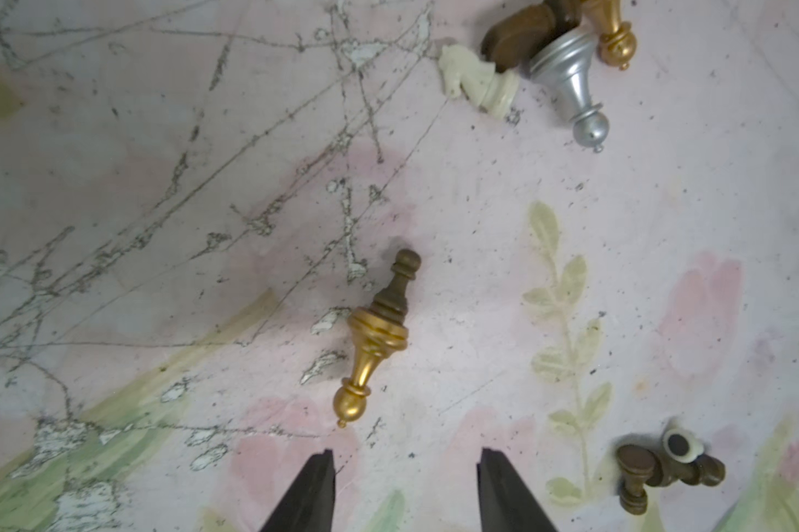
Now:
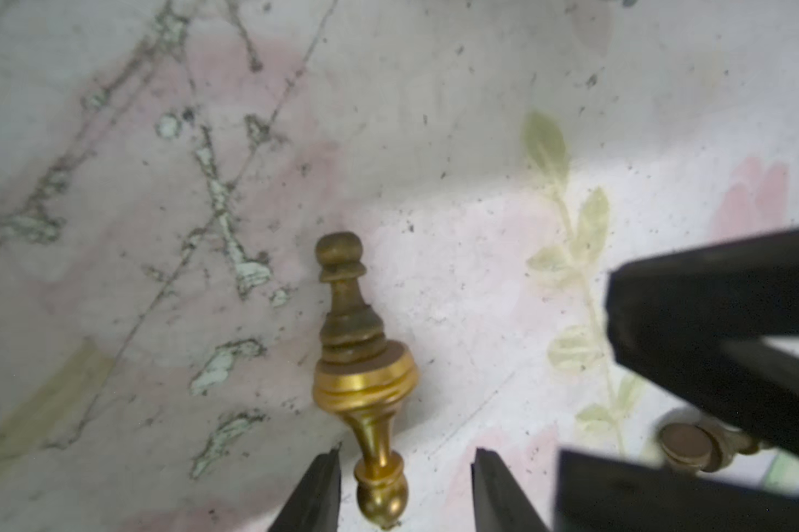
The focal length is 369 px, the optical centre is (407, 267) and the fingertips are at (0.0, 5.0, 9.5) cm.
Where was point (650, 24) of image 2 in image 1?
[624, 155]
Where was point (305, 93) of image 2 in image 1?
[402, 177]
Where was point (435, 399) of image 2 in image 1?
[449, 374]
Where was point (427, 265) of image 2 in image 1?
[457, 285]
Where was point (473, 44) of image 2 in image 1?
[503, 159]
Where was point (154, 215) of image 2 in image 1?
[315, 230]
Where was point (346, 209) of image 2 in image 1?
[414, 242]
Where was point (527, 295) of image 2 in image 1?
[521, 318]
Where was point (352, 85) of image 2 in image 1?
[429, 175]
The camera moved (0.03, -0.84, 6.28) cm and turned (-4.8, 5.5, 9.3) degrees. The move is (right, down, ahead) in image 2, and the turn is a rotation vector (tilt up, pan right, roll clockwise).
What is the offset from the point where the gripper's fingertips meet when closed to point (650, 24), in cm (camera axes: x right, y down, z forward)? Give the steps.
Same point in image 1: (624, 155)
Lens distortion: small
Without the rotation = (624, 155) rotated by (4.8, -5.5, -9.3) degrees = (562, 96)
Shift in x = 562 - 650 = -88 px
Pixels from centre = 562 - 407 = 155 px
Depth = (focal length * move right - pixels from centre * move ahead) / shift = (369 * 0.03 - 155 * 6.28) / (-88) = (11.07 - 973.4) / (-88) = -962.33 / (-88) = 10.9 cm
Right of the camera ~ 7.2 cm
Down from the camera ~ -6.7 cm
From the fingertips = (right, down, depth) - fingertips = (7.2, -6.7, 10.9) - (0.0, 5.0, 9.5) = (7.2, -11.7, 1.4) cm
Between the fingers? no
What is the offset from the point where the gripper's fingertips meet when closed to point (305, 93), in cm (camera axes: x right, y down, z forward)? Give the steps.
Same point in image 1: (402, 177)
Lens distortion: small
Without the rotation = (402, 177) rotated by (4.8, -5.5, -9.3) degrees = (348, 148)
Shift in y = 148 - 93 = 55 px
Pixels from centre = 148 - 267 = -119 px
Depth = (focal length * move down - pixels from centre * move ahead) / shift = (369 * (-0.84) - (-119) * 6.28) / 55 = (-309.96 - (-747.32)) / 55 = 437.36 / 55 = 8.0 cm
Right of the camera ~ -2.2 cm
Down from the camera ~ -3.5 cm
From the fingertips = (right, down, depth) - fingertips = (-2.2, -3.5, 8.0) - (0.0, 5.0, 9.5) = (-2.2, -8.5, -1.5) cm
Between the fingers? no
